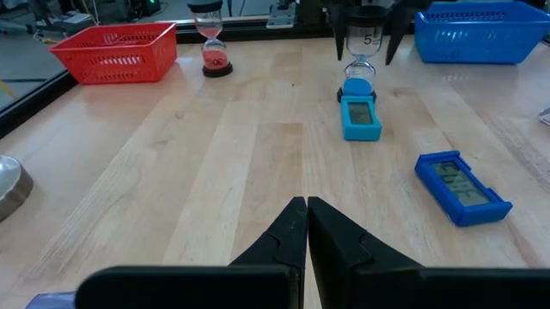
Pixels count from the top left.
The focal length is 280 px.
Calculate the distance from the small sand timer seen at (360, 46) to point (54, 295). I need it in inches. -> Roughly 12.5 inches.
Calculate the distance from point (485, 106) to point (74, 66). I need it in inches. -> Roughly 21.3 inches.
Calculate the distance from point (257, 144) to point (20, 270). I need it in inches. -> Roughly 8.0 inches.
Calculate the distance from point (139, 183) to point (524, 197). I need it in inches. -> Roughly 12.4 inches.
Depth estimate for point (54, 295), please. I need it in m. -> Roughly 0.149 metres.
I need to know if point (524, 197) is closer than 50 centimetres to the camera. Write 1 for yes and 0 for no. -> 1
